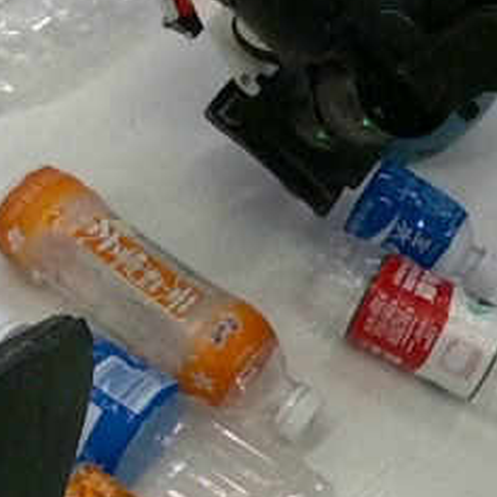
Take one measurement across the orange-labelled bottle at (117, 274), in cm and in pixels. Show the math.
Real size ≈ 21.8 cm
Endpoints: (6, 194), (314, 418)
Size in pixels = sqrt((314 - 6)^2 + (418 - 194)^2) = 381 px
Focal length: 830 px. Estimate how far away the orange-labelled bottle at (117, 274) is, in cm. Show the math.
Distance = focal length * real size / size in pixels = 830 * 21.8 / 381 = 47.5 cm
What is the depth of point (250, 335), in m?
0.455
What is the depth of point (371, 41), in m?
0.381
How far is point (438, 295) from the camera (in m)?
0.510
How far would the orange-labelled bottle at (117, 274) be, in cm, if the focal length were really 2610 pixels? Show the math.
Distance = focal length * real size / size in pixels = 2610 * 21.8 / 381 = 149.3 cm
